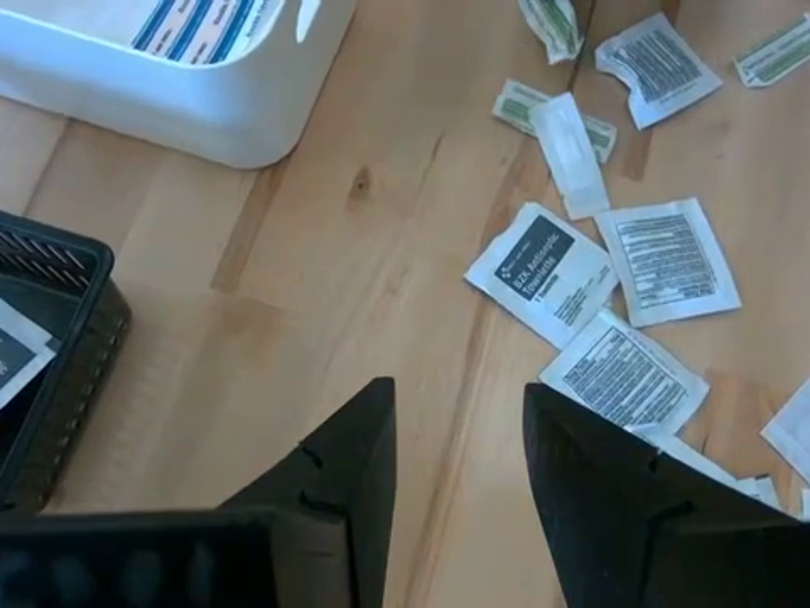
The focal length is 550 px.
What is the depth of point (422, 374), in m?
0.234
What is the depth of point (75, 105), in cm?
23.7
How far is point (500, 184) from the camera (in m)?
0.258
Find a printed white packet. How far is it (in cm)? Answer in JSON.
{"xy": [665, 250], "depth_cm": 25.0}
